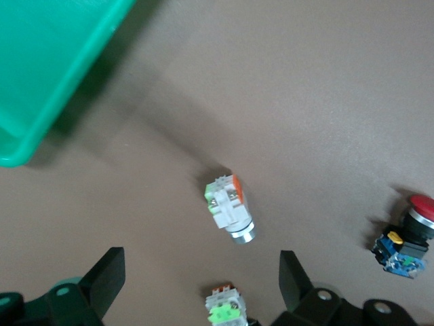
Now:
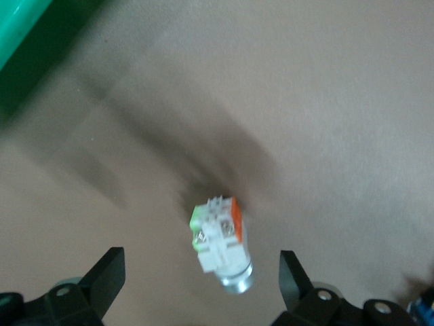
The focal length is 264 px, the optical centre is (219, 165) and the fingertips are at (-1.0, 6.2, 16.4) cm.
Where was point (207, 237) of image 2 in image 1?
[218, 202]
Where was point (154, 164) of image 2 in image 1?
[174, 158]
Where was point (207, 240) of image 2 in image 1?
[219, 204]
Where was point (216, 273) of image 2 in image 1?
[227, 228]
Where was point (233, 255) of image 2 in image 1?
[238, 213]
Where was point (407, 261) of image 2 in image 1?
[369, 206]
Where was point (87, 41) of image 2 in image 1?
[117, 76]
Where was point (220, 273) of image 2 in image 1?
[230, 228]
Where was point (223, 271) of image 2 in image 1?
[232, 226]
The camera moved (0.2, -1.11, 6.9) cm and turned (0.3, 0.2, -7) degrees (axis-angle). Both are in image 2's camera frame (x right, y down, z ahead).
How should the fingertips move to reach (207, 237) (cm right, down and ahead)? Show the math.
In image 1: (218, 202)
Lens distortion: small
With the camera's turn undone = (218, 202) rotated by (-0.3, -0.2, 7) degrees = (212, 203)
Parallax in y = 203 − 237 = -34 px
Pixels from centre = 203 − 165 = 38 px
Depth = (focal length × move down − pixels from centre × move ahead) / parallax = (264 × (-1.11) − 38 × 6.9) / (-34) = (-293.04 − 262.2) / (-34) = -555.24 / (-34) = 16.3 cm
Right of the camera = (x − centre x) × depth / focal length = (207 − 219) × 16.3 / 264 = -0.7 cm
Down from the camera = (y − centre y) × depth / focal length = (237 − 165) × 16.3 / 264 = 4.4 cm
Offset = (right, down, depth) − fingertips = (-0.7, 4.4, 16.3) − (-1.0, 6.2, 16.4) = (0.3, -1.8, -0.1) cm
Between the fingers? maybe
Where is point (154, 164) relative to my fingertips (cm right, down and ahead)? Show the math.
In image 1: (174, 158)
Lens distortion: small
With the camera's turn undone = (174, 158) rotated by (-0.3, -0.2, 7) degrees = (174, 154)
Parallax in x = 174 − 154 = 20 px
Pixels from centre = 174 − 219 = -45 px
Depth = (focal length × move right − pixels from centre × move ahead) / parallax = (264 × 0.2 − (-45) × 6.9) / 20 = (52.8 − (-310.5)) / 20 = 363.3 / 20 = 18.2 cm
Right of the camera = (x − centre x) × depth / focal length = (154 − 219) × 18.2 / 264 = -4.5 cm
Down from the camera = (y − centre y) × depth / focal length = (164 − 165) × 18.2 / 264 = -0.1 cm
Offset = (right, down, depth) − fingertips = (-4.5, -0.1, 18.2) − (-1.0, 6.2, 16.4) = (-3.5, -6.3, 1.8) cm
Between the fingers? no
